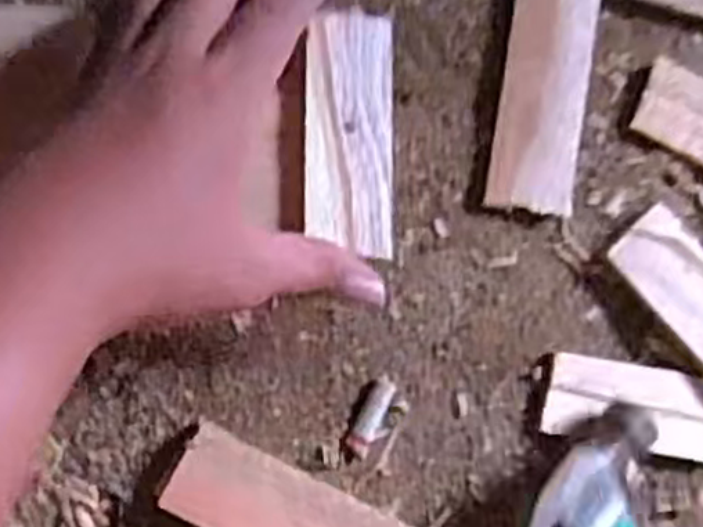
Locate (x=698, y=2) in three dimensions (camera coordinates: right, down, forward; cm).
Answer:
(15.0, -11.3, 47.3)

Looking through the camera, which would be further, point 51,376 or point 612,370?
point 612,370

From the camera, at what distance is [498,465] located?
444 mm

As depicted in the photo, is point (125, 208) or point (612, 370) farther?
point (612, 370)

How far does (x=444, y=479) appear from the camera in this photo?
440 millimetres

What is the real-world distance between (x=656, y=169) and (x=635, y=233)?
3.2 cm

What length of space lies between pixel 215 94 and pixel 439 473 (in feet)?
0.614

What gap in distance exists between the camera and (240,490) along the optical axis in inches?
16.27

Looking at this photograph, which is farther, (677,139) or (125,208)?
(677,139)

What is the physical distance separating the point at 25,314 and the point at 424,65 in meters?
0.230

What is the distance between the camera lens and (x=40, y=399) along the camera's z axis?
0.298 meters

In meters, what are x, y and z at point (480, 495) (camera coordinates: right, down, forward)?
(0.054, 0.098, 0.442)

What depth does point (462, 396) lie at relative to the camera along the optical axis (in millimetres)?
446

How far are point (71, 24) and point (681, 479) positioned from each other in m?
0.326

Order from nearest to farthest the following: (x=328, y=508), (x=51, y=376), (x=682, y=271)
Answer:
1. (x=51, y=376)
2. (x=328, y=508)
3. (x=682, y=271)

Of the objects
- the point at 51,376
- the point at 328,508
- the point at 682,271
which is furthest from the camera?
the point at 682,271

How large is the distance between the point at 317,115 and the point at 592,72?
12.4 centimetres

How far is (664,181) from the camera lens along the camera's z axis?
18.48 inches

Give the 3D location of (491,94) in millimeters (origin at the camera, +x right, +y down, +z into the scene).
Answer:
(60, -73, 464)

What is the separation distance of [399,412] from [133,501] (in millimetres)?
115

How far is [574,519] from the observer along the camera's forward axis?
0.409 metres

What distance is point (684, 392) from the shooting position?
45.8cm

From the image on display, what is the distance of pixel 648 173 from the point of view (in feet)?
1.537
